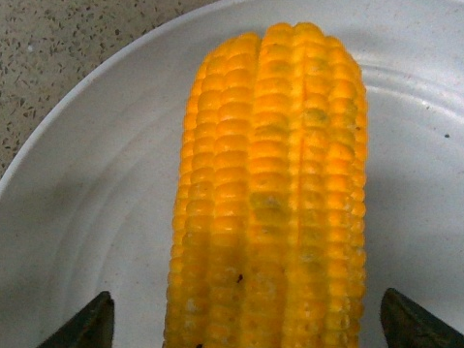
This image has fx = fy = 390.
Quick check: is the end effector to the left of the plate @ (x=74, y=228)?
no
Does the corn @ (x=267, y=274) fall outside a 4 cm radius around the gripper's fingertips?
no
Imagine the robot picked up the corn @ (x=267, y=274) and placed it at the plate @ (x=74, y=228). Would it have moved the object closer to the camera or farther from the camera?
farther
